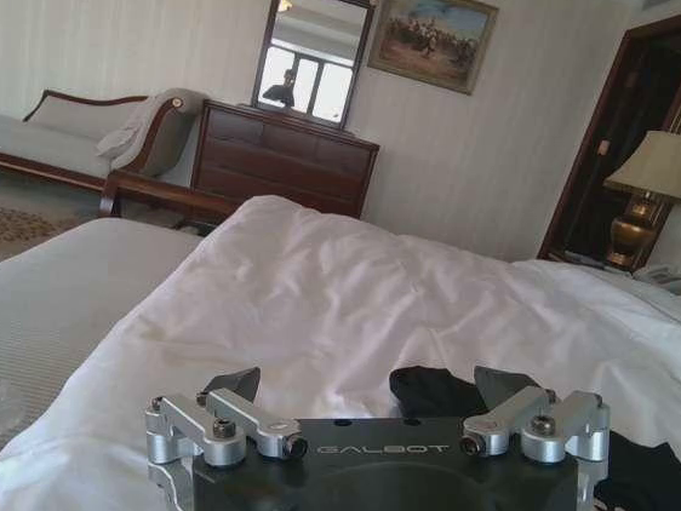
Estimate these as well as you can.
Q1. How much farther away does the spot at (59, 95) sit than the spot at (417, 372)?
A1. 2.69 m

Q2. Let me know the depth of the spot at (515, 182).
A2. 3.72 m

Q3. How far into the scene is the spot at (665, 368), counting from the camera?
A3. 1.05 m

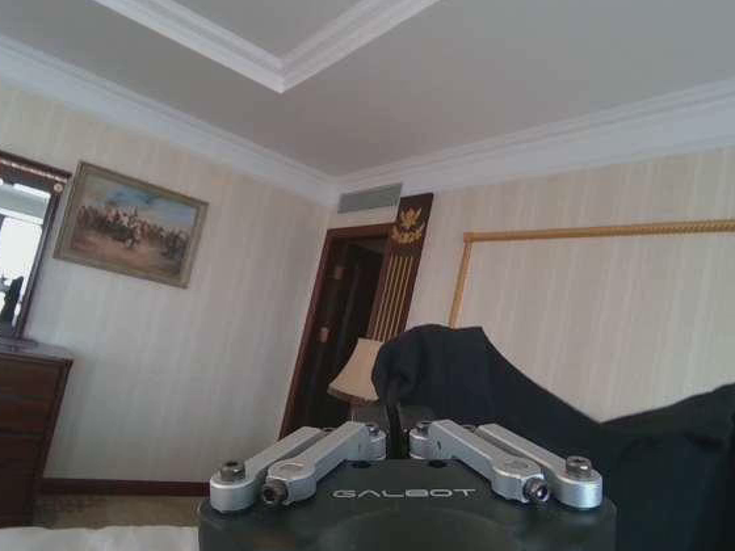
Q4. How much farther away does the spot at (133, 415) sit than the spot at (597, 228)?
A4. 1.08 m

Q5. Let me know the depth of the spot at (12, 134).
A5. 2.87 m

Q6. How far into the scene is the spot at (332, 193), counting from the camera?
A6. 4.08 m

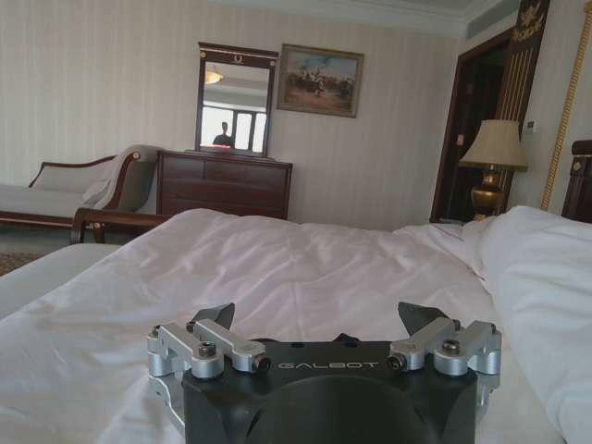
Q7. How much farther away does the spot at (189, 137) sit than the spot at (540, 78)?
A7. 1.08 m

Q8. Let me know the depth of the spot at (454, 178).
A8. 3.60 m

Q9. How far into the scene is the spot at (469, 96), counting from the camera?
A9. 3.47 m

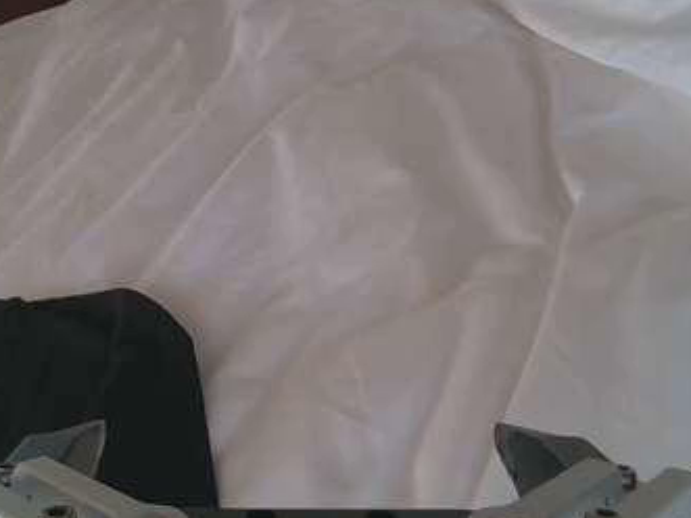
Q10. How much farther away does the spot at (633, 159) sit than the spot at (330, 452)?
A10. 0.10 m

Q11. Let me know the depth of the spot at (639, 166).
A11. 0.48 m

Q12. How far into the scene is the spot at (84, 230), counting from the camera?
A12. 0.62 m

